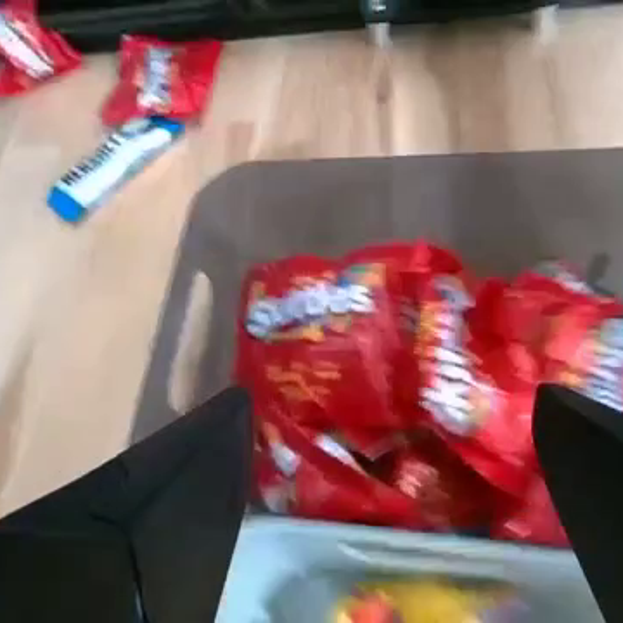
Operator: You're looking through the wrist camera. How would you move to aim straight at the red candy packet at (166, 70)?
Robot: Left by 13.6 cm; up by 7.6 cm.
